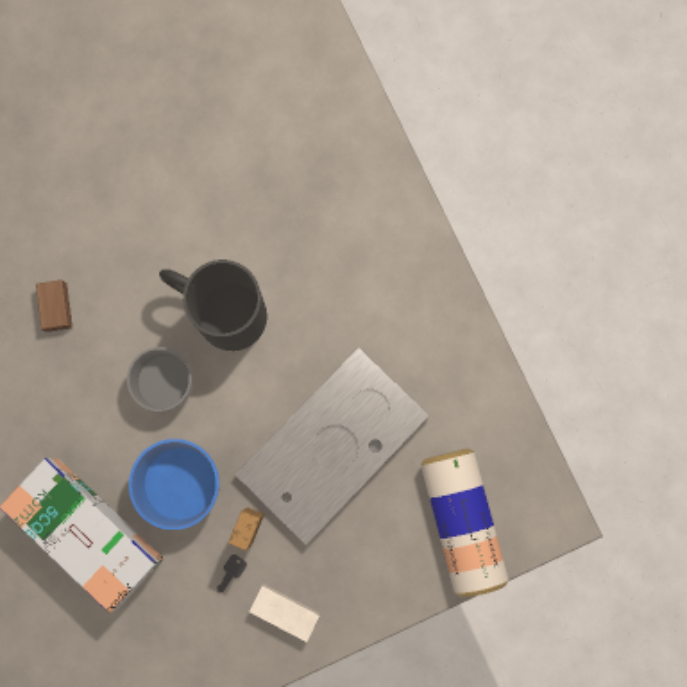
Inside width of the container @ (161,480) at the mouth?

8.0 cm.

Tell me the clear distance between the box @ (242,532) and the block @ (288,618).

4.0 cm.

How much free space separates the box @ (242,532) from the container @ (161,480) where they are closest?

2.8 cm.

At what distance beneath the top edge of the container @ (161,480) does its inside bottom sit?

4.5 cm.

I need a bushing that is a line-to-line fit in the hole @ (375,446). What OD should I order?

1.3 cm.

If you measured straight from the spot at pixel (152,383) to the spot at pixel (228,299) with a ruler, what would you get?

11.4 cm.

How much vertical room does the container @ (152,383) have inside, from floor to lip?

3.5 cm.

